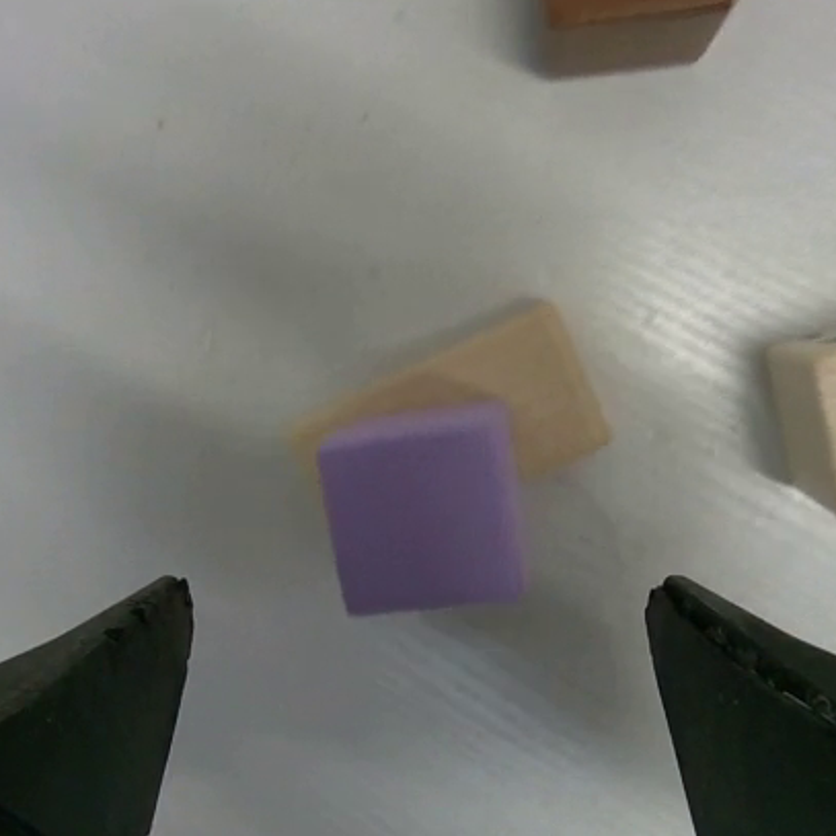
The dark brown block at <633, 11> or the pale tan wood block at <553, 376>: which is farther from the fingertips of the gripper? dark brown block
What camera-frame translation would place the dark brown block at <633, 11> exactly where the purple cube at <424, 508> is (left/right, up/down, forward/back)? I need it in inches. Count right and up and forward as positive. [-1.3, -3.0, +0.2]
